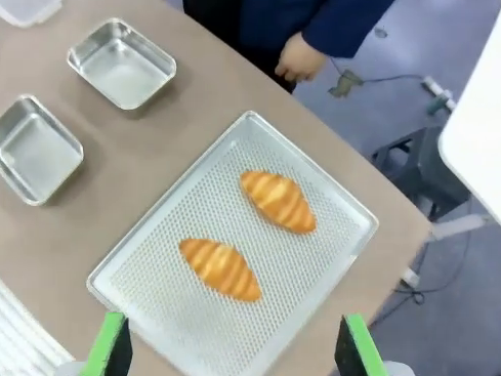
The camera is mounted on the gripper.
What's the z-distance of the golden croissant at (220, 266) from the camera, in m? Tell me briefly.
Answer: The golden croissant at (220, 266) appears at a camera distance of 0.538 metres.
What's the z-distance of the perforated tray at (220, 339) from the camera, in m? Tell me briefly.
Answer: The perforated tray at (220, 339) appears at a camera distance of 0.562 metres.
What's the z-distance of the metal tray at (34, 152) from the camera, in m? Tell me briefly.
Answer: The metal tray at (34, 152) appears at a camera distance of 0.581 metres.
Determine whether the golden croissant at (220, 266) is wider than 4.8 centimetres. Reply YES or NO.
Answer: YES
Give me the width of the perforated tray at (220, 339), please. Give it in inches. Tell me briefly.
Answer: The width of the perforated tray at (220, 339) is 16.1 inches.
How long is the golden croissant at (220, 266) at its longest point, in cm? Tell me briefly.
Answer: The estimated length of the golden croissant at (220, 266) is 13.2 centimetres.
